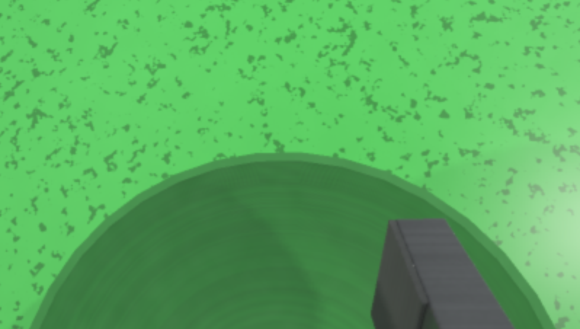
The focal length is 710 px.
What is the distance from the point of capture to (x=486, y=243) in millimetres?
218

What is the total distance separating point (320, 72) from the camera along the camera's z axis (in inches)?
11.58

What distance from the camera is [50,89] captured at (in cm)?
29.1

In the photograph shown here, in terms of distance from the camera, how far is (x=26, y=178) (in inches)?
10.82

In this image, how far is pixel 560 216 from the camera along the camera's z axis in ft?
0.886

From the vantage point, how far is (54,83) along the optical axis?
0.292m

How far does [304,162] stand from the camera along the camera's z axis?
0.751ft

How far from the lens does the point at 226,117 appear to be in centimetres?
28.6
